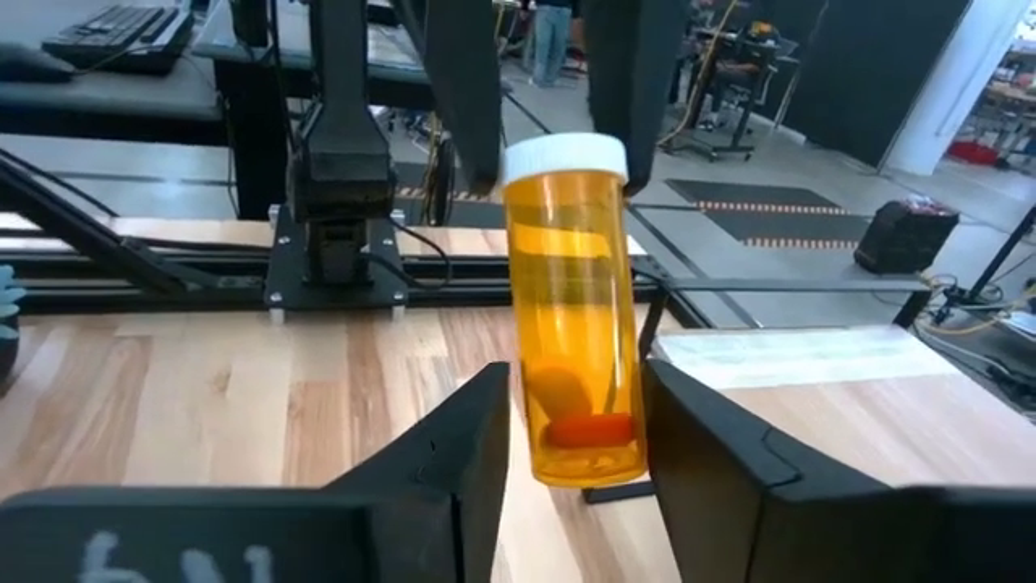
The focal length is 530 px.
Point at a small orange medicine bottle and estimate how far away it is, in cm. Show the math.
Position in the image: (562, 167)
Opposite edges: (561, 135), (585, 486)
Size in the image = √((585 − 561)² + (486 − 135)²) = 352 px
Real size ≈ 6.5 cm
Depth = focal length × real size ÷ size in the image = 530 × 6.5 ÷ 352 = 9.8 cm
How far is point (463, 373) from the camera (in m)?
0.46
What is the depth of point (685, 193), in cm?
353.4
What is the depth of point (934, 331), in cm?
255.6
